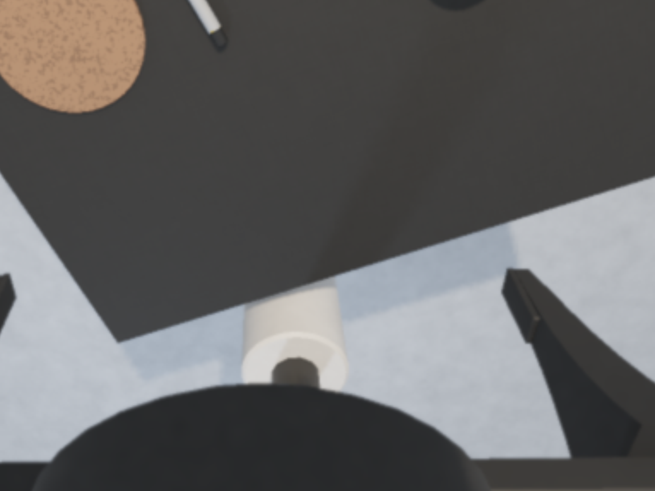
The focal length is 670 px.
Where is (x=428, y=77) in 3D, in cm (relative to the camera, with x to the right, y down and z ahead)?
(6.5, -11.0, 44.4)

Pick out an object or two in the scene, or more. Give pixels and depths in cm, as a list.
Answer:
- coaster (62, 29): 39.8 cm

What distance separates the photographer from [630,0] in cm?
42.8

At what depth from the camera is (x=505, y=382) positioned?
169.0 centimetres

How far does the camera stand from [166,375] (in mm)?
1597

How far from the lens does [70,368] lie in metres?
1.562

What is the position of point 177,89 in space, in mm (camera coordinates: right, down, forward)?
(-100, -103, 431)

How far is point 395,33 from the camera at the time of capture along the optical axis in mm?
425

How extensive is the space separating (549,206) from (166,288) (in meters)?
0.296

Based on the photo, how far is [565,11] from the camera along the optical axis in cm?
42.7

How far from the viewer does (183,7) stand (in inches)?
15.82

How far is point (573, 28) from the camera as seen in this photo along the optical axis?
43.4 centimetres
